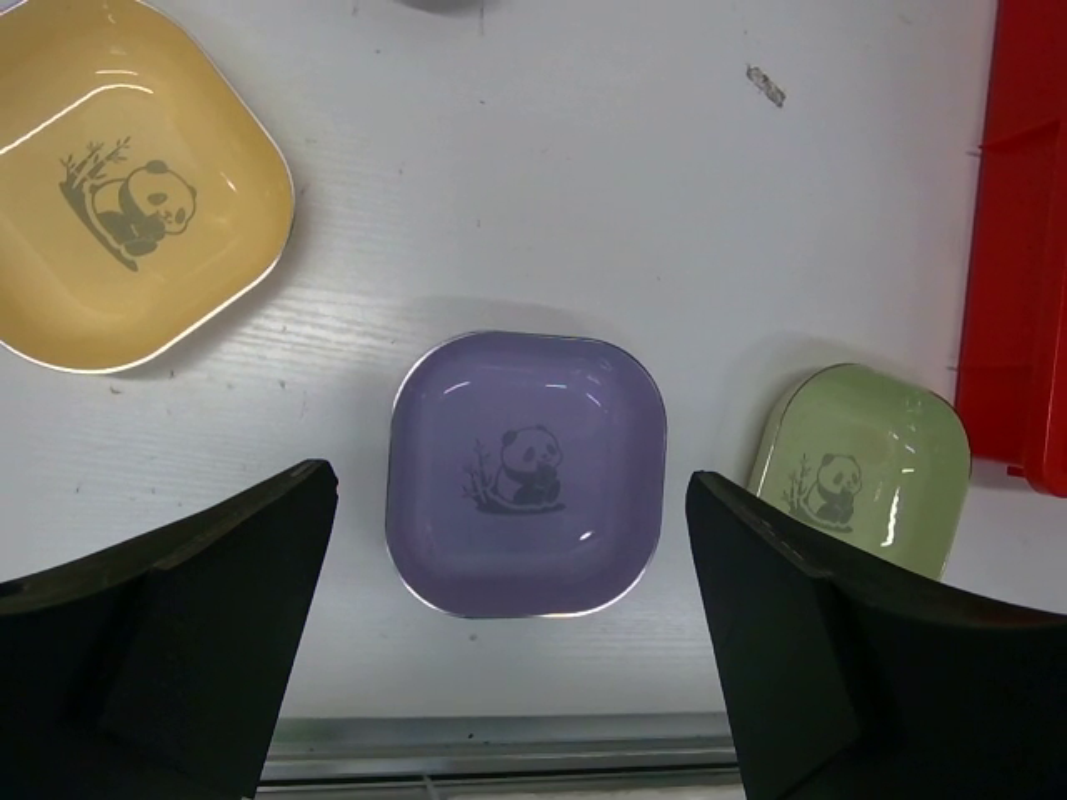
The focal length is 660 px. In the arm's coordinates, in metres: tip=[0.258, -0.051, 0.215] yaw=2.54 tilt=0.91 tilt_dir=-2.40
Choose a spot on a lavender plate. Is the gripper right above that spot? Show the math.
Lavender plate: pixel (527, 454)
Where the gripper would land: (419, 435)
Gap right in the image ~ 0.059 m
Gap up in the image ~ -0.010 m
Image right, in the arm's axes = (cos(yaw), sin(yaw)) = (cos(2.54), sin(2.54)) = (-0.824, 0.566)
Image up, in the arm's axes = (-sin(yaw), cos(yaw)) = (-0.566, -0.824)
Move = gap right * image right + gap up * image up = 0.059 * (-0.824, 0.566) + (-0.010) * (-0.566, -0.824) = (-0.043, 0.042) m
Target = tip + move = (0.258, -0.051) + (-0.043, 0.042) = (0.215, -0.009) m
Distance to move = sqrt((-0.043)**2 + 0.042**2) = 0.060 m
Lined up (within 0.02 m)? 0.060 >= 0.02, so no
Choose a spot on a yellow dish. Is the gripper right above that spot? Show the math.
Yellow dish: pixel (145, 187)
Where the gripper would land: (419, 435)
Gap right in the image ~ -0.129 m
Gap up in the image ~ 0.118 m
Image right, in the arm's axes = (cos(yaw), sin(yaw)) = (cos(2.54), sin(2.54)) = (-0.824, 0.566)
Image up, in the arm's axes = (-sin(yaw), cos(yaw)) = (-0.566, -0.824)
Move = gap right * image right + gap up * image up = -0.129 * (-0.824, 0.566) + 0.118 * (-0.566, -0.824) = (0.040, -0.170) m
Target = tip + move = (0.258, -0.051) + (0.040, -0.170) = (0.298, -0.221) m
Distance to move = sqrt(0.040**2 + (-0.170)**2) = 0.175 m
Lined up (within 0.02 m)? 0.175 >= 0.02, so no
